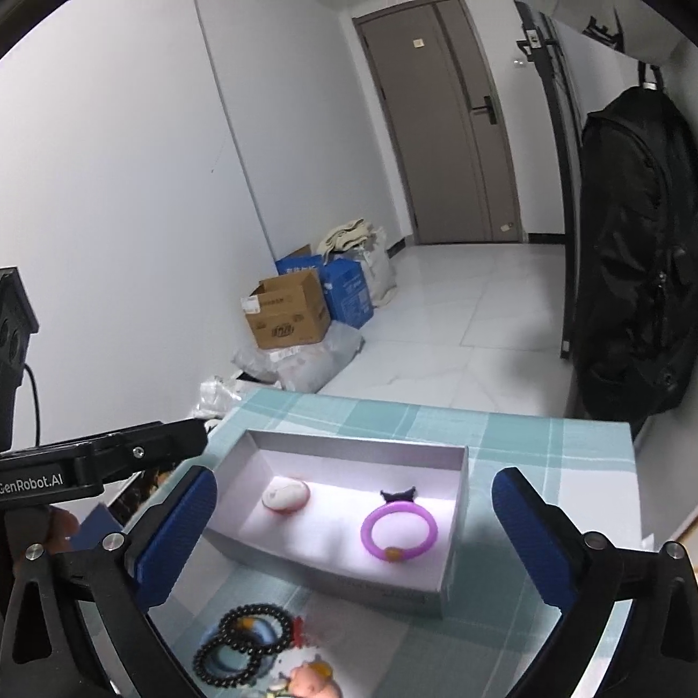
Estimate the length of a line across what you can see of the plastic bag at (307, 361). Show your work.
Physical size ≈ 41.5 cm
Edges: (254, 377), (361, 346)
Size in the image = √((361 − 254)² + (377 − 346)²) = 111 px
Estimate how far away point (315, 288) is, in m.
1.149
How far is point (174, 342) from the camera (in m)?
0.988
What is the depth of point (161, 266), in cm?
90.3
